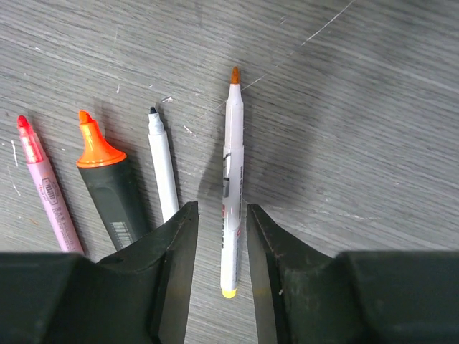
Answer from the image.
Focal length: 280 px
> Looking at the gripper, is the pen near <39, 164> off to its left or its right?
left
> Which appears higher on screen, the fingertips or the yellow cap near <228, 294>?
the fingertips
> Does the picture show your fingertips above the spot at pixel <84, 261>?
yes
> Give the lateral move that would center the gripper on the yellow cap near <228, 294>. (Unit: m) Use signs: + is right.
0.004
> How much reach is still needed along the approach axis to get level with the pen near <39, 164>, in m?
0.023
